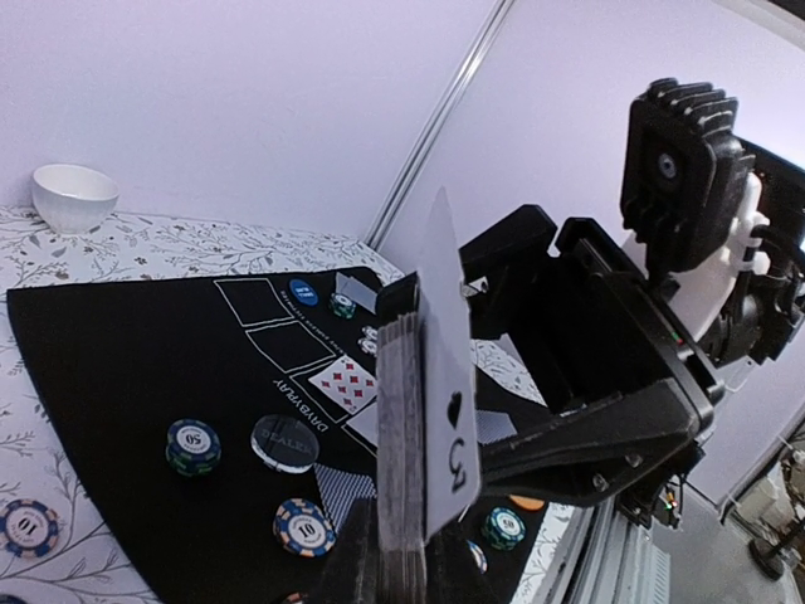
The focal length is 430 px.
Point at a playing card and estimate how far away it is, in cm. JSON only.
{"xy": [350, 386], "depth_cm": 47.3}
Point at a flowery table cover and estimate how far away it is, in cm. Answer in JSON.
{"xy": [88, 571], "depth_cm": 16.5}
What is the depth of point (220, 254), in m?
0.599
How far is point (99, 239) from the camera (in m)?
0.454
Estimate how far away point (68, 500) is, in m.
0.194
